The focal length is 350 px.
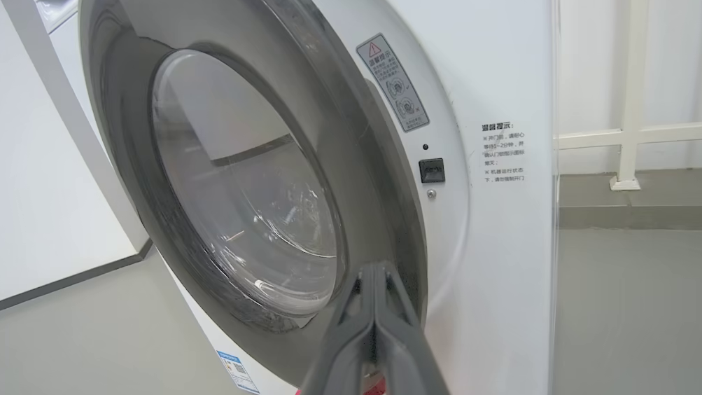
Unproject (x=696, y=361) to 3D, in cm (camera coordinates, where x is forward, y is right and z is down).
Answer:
(52.4, 59.7, 27.7)

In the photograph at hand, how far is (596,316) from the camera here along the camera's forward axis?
2.243ft

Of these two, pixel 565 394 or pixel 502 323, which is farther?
pixel 565 394

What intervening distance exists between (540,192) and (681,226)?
3.209 feet

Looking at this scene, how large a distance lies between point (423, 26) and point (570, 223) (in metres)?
1.007

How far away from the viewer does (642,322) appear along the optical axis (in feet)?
2.084

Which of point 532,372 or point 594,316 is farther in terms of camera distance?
point 594,316

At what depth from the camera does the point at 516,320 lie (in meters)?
0.319

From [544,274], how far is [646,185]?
40.25 inches

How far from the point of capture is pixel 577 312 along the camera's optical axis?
2.331 ft

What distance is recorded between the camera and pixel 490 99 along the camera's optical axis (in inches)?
10.16

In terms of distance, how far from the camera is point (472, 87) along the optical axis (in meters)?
0.261

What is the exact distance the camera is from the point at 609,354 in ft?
1.928

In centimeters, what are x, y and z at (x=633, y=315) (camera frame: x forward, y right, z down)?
(65.8, 58.2, 24.0)

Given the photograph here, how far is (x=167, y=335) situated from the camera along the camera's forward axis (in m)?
1.098

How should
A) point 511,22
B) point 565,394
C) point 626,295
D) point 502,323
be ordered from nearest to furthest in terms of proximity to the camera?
point 511,22 < point 502,323 < point 565,394 < point 626,295

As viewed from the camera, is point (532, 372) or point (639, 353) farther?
point (639, 353)

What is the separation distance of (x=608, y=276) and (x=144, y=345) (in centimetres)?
138.3

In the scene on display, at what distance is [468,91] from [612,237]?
969mm

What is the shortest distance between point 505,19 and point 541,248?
0.176m

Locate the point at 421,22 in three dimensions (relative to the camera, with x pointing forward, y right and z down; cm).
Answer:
(26.0, 5.0, -12.4)

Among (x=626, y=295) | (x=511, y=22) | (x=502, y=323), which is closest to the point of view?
(x=511, y=22)

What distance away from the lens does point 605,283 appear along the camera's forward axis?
2.532 feet
